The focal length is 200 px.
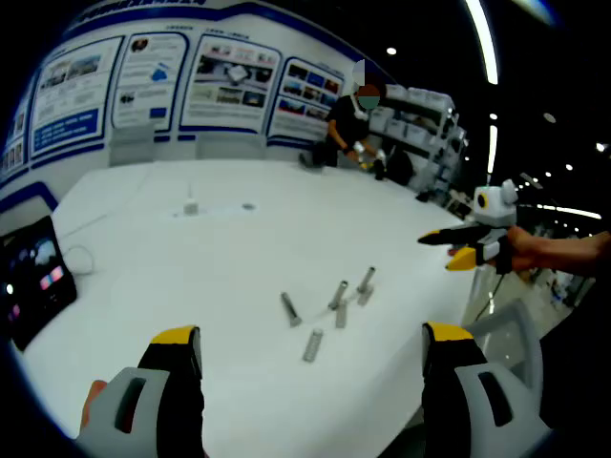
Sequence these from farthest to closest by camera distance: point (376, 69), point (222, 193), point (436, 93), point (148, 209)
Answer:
point (376, 69)
point (436, 93)
point (222, 193)
point (148, 209)

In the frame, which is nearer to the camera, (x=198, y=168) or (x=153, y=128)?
(x=198, y=168)

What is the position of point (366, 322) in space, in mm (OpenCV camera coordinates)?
(96, 150, 306)

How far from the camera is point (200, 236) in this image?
1.275 feet

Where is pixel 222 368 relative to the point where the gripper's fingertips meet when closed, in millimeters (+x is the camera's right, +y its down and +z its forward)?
(-105, 103, 71)

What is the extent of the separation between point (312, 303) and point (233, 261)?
0.163m

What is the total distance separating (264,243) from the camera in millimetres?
428

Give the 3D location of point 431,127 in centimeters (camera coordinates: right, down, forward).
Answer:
(213.5, -183.7, 268.0)

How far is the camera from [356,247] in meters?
0.516

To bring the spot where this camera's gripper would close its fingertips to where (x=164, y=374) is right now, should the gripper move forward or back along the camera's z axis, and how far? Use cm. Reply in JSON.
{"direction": "back", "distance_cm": 6.7}

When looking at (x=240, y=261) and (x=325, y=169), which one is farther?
(x=325, y=169)

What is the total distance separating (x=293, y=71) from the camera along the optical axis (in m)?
1.792

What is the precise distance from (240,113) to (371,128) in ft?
5.922

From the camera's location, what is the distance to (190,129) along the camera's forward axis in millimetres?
1582

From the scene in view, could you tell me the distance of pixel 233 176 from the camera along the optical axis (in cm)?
75.4

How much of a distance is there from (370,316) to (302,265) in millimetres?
165

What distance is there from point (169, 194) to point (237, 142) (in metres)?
0.615

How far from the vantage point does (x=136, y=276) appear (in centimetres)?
24.4

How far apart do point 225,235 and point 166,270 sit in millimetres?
160

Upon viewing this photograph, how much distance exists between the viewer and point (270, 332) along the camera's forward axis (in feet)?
0.829

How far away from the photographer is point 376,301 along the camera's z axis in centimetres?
35.6

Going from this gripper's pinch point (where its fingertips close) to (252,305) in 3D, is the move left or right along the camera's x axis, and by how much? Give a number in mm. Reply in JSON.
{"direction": "left", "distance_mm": 88}

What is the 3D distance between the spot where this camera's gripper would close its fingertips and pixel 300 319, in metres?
0.169

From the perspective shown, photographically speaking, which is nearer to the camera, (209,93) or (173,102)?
(173,102)

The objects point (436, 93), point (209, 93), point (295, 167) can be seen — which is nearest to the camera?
point (295, 167)

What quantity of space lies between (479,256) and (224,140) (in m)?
1.132

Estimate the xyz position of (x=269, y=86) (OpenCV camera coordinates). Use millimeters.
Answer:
(-429, -1624, 1780)
